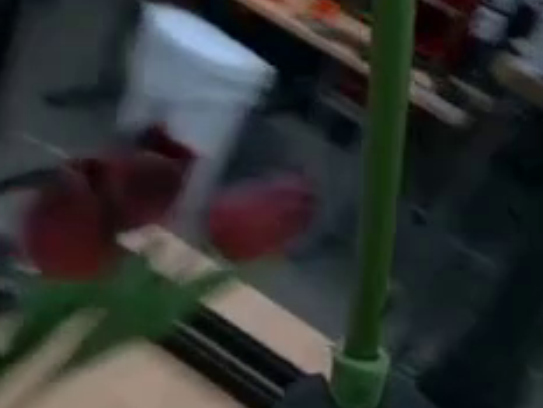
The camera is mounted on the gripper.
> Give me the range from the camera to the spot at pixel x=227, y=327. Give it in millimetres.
Its depth is about 737 mm.
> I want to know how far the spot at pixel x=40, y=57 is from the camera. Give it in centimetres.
Maybe 340.9 cm.
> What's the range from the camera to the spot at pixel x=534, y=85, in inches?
Somewhere near 91.8 in.
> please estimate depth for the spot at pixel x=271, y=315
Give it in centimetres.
81.4 cm or so.
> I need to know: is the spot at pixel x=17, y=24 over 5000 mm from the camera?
no
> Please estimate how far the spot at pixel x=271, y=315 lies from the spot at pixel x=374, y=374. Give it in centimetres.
Roughly 72.5 cm.
